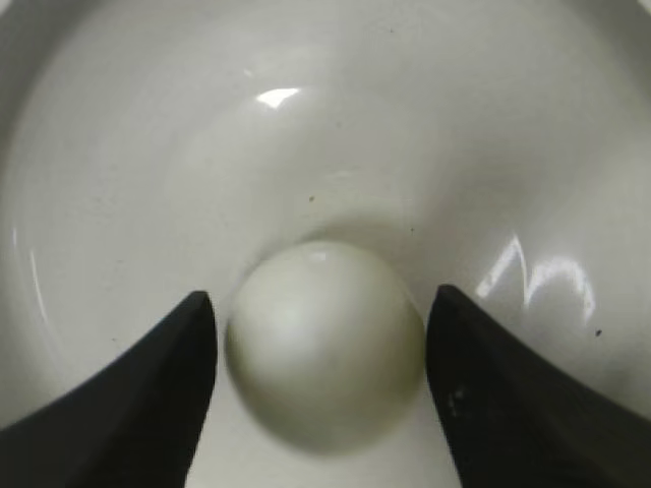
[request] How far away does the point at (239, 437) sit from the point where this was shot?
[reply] 16.0 cm
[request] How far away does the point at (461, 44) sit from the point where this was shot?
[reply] 12.4 cm
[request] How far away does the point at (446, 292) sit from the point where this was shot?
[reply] 11.7 cm
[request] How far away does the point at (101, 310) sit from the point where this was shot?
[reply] 15.4 cm
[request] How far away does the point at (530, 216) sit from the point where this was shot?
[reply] 13.2 cm
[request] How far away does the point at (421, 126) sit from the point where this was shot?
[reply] 13.4 cm
